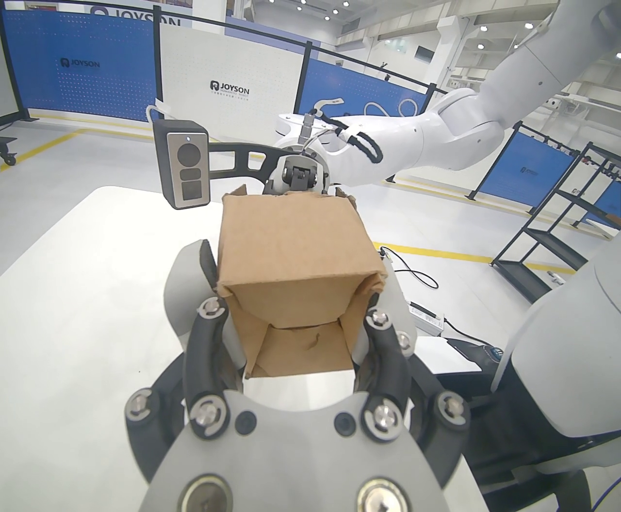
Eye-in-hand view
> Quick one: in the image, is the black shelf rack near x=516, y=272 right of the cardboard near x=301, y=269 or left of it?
right
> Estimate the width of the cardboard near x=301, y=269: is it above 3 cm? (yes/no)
yes
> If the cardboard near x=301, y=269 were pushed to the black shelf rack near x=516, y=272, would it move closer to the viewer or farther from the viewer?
farther
